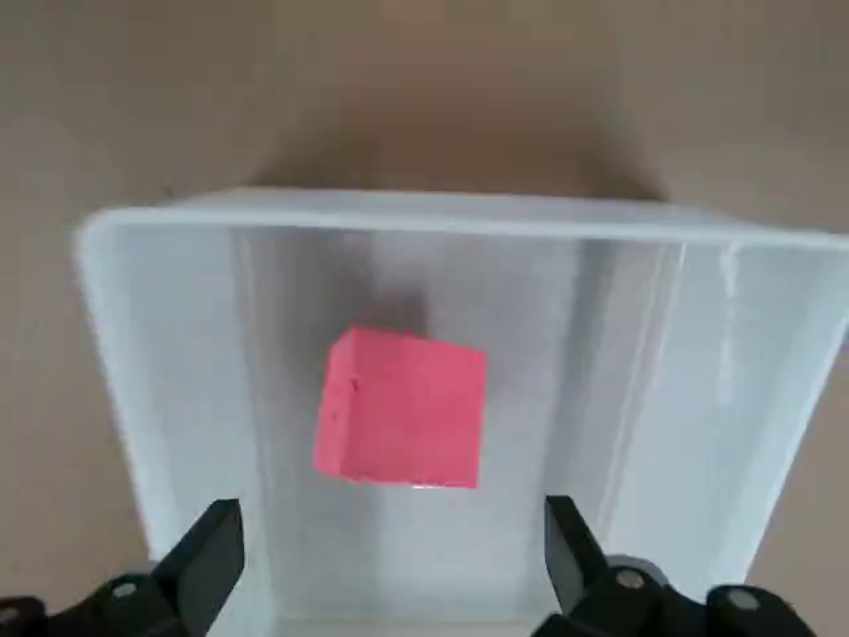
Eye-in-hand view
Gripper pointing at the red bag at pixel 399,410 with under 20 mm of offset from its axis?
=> yes
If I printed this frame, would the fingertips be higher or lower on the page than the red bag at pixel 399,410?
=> lower
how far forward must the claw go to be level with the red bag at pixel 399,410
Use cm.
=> roughly 6.8 cm
